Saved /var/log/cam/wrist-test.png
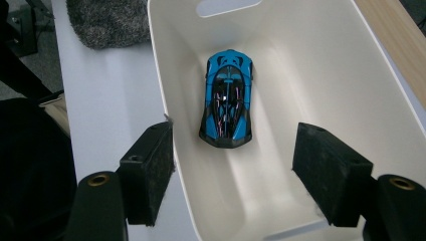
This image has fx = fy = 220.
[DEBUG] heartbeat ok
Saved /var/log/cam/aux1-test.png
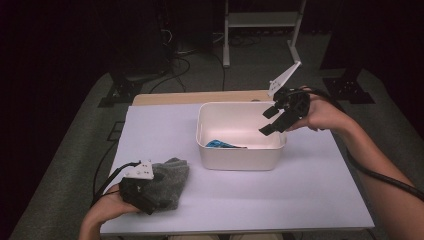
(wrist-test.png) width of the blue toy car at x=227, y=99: 2.5 inches
